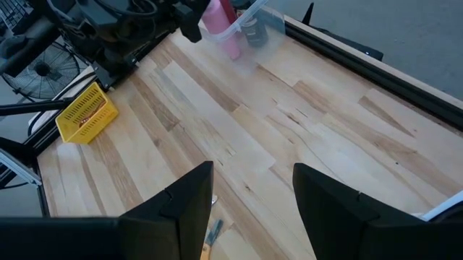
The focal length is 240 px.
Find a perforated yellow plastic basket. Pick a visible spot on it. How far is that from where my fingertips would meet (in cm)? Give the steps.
Where the fingertips would meet: at (255, 171), depth ≈ 10.9 cm
Perforated yellow plastic basket: at (84, 126), depth ≈ 60.0 cm
Ahead = object depth − fingertip depth = 60.0 − 10.9 = 49.1 cm
Right of the fingertips ≈ -39.1 cm
Down from the fingertips ≈ -3.3 cm
Straight-line distance = √(ahead² + right² + down²) = √(49.1² + (-39.1)² + (-3.3)²) = 62.9 cm
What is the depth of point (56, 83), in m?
2.20
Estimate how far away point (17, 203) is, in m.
0.66
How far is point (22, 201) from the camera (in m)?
0.66
